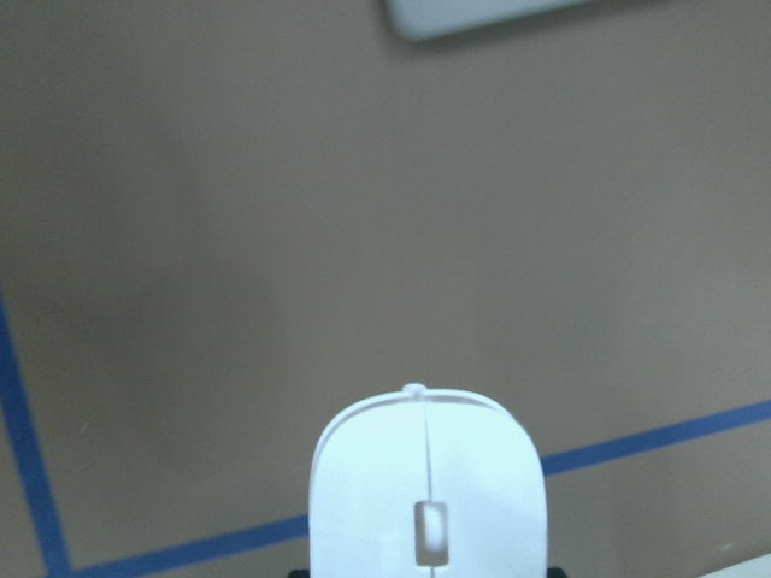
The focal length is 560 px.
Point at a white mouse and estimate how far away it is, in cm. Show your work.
Location: (427, 476)
Edges: (311, 481), (542, 481)
Span in the image = 542 - 311 = 231 px
Real span ≈ 5.3 cm
Distance from the camera = focal length * real span / span in the image = 560 * 5.3 / 231 = 12.8 cm
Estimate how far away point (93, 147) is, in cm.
20.8
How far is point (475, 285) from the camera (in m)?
0.24
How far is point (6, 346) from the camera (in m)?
0.21
